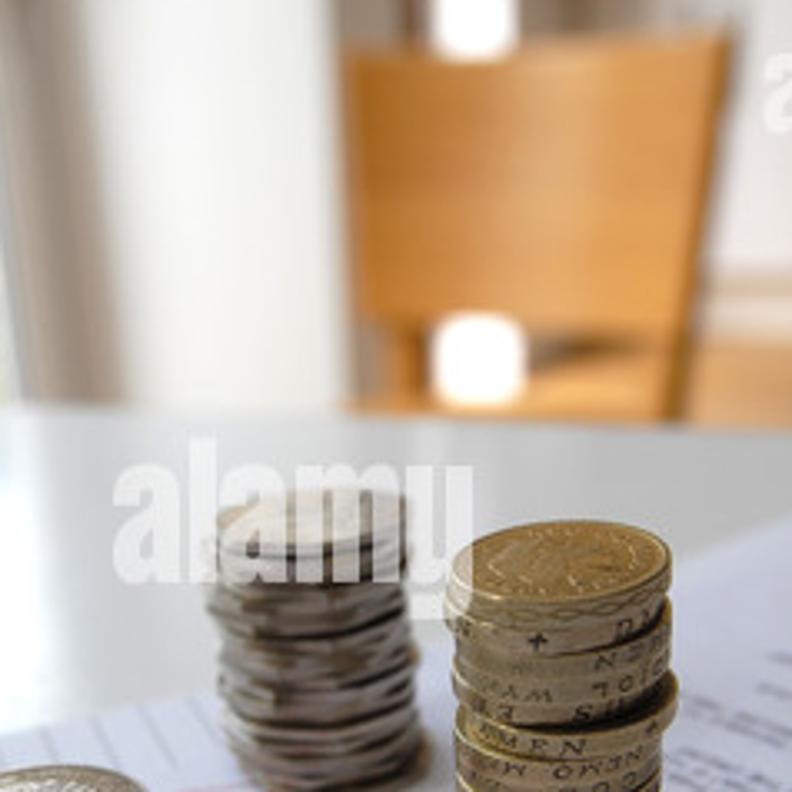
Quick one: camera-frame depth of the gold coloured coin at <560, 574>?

8.8 inches

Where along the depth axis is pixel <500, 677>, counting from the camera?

8.7 inches

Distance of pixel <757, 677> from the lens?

11.5 inches

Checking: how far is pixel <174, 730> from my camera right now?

11.5 inches

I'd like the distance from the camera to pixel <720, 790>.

10.3 inches

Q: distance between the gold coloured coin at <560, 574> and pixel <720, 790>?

2.0 inches

